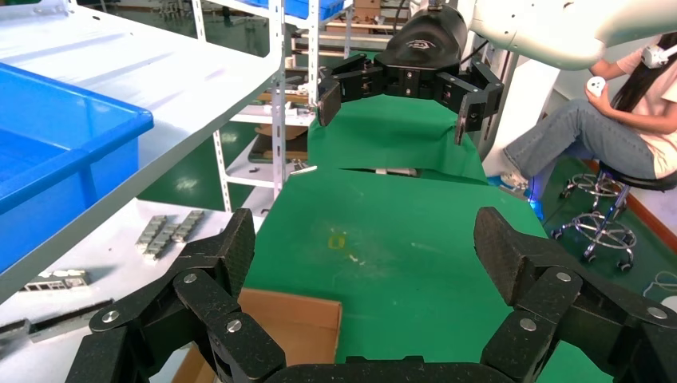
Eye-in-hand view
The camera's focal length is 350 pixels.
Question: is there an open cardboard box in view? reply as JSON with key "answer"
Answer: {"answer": "yes"}

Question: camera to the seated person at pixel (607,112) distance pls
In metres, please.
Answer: Approximately 1.64 m

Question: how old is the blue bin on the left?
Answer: Can't tell the bin's age from a photo.

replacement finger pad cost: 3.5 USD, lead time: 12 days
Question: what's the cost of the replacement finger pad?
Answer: The replacement finger pad costs 3.5 USD.

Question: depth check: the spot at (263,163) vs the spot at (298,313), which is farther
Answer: The spot at (263,163)

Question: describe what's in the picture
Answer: A wrist-view shot of black gripper jaws over a green-covered work surface, with another robot arm and gripper ahead, a white shelf with a blue bin on the left, a cardboard box below and a person sitting on a stool at the right.

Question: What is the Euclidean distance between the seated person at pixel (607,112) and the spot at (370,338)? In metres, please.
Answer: Approximately 1.77 m

